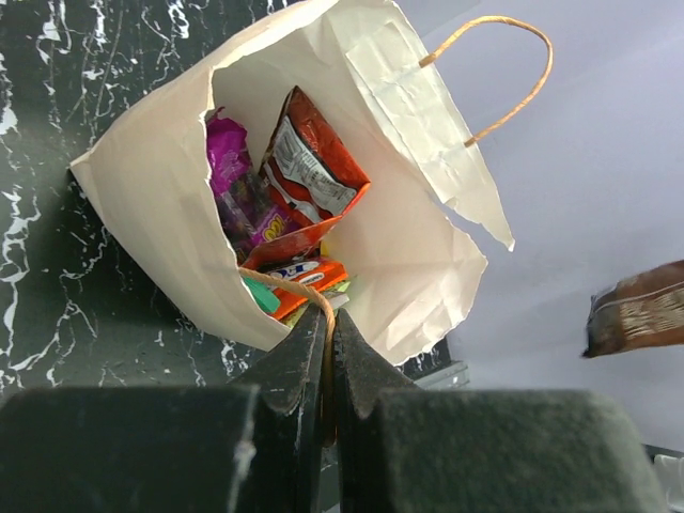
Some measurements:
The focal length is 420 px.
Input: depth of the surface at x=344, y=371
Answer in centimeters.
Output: About 8.6 centimetres.
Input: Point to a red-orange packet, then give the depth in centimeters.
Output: x=315, y=171, 37.2 centimetres
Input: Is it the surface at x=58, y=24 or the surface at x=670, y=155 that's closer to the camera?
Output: The surface at x=58, y=24.
